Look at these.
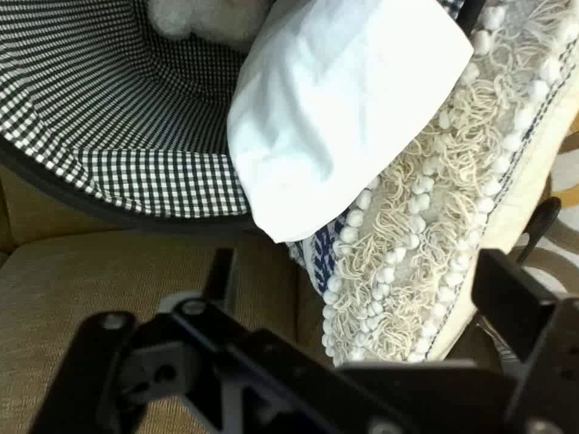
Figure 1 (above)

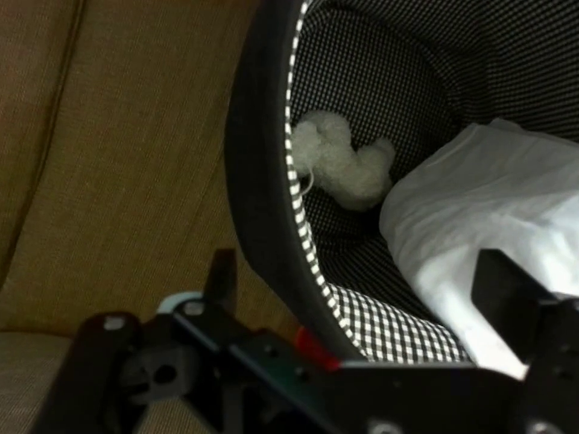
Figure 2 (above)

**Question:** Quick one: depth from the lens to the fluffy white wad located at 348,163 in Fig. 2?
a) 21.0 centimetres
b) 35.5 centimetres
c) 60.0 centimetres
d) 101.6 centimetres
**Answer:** c) 60.0 centimetres

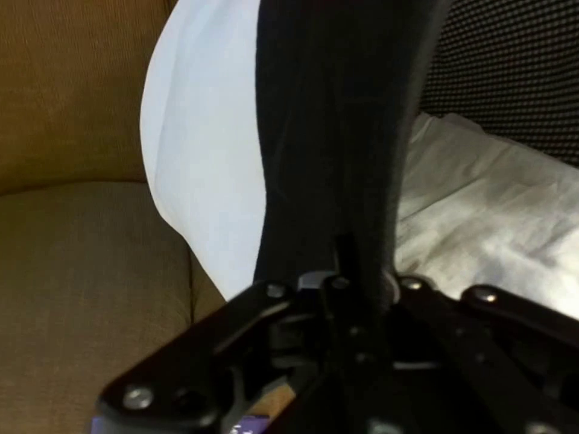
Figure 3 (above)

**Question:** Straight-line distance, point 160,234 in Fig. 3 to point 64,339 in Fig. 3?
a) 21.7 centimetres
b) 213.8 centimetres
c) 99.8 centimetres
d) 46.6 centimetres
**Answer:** a) 21.7 centimetres

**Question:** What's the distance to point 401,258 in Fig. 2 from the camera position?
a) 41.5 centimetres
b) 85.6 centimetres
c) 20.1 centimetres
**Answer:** a) 41.5 centimetres

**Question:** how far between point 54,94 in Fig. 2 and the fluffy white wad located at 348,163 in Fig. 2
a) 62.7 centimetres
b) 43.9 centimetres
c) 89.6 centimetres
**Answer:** b) 43.9 centimetres

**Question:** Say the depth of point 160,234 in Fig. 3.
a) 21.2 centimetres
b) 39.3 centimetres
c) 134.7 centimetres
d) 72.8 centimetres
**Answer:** d) 72.8 centimetres

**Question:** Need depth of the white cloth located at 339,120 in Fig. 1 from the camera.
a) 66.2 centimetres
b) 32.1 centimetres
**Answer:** b) 32.1 centimetres

